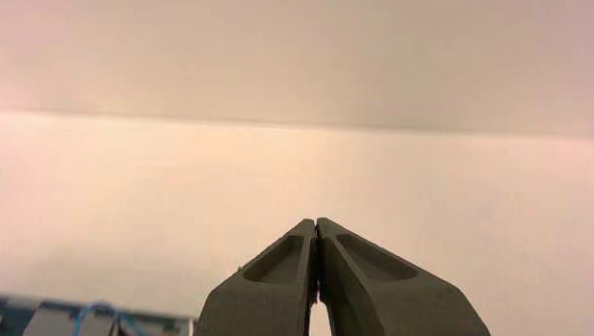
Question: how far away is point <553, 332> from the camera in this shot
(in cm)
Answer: Estimated at 42.1 centimeters.

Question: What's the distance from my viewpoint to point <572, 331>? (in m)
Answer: About 0.420 meters.

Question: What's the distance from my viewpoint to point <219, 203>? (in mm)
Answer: It's 584 millimeters away.

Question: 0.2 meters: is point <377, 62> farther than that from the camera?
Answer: Yep.

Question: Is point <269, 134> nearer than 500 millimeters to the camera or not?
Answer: Nope.

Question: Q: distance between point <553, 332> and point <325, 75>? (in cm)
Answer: About 41.7 centimeters apart.

